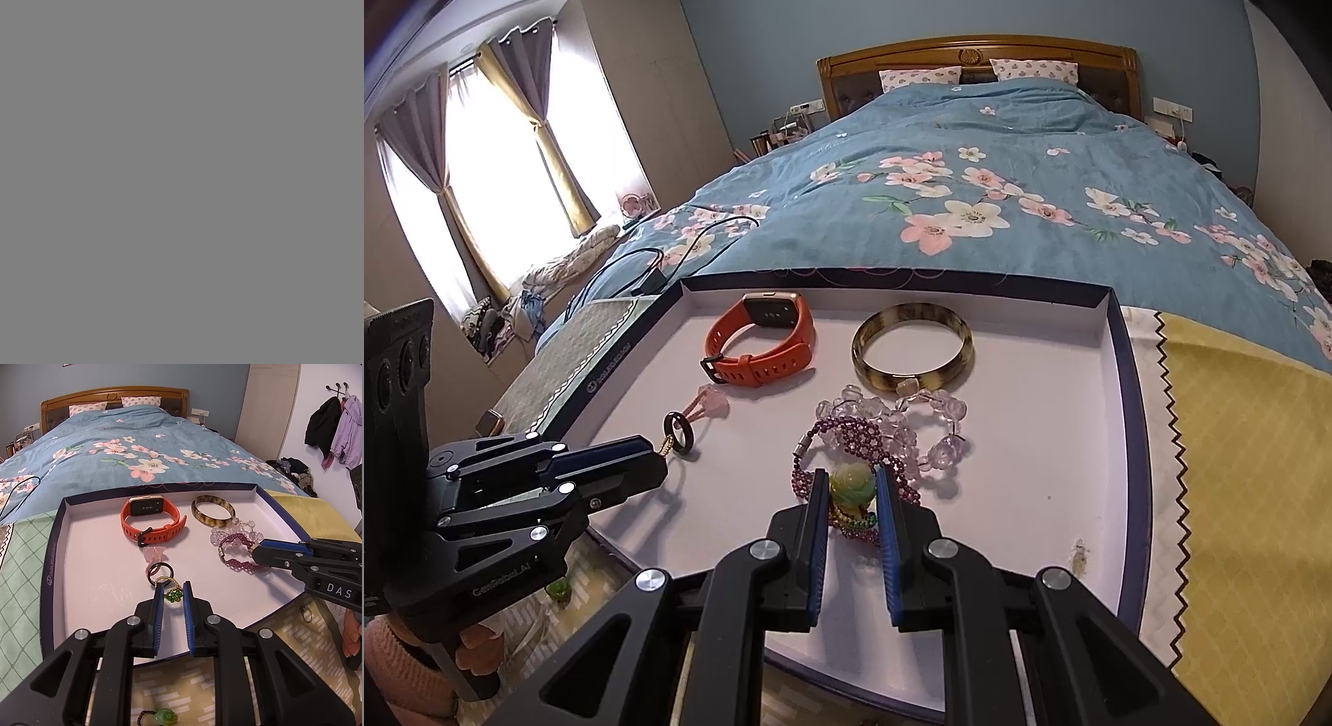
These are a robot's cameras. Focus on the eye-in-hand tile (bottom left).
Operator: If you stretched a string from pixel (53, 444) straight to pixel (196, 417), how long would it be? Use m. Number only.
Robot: 1.888
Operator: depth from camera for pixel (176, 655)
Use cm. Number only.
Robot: 8.5
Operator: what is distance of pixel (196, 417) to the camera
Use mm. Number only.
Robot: 1807
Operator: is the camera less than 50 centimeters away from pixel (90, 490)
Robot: yes
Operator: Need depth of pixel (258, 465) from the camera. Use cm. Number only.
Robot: 74.8
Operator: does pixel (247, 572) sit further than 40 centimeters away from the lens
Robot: no
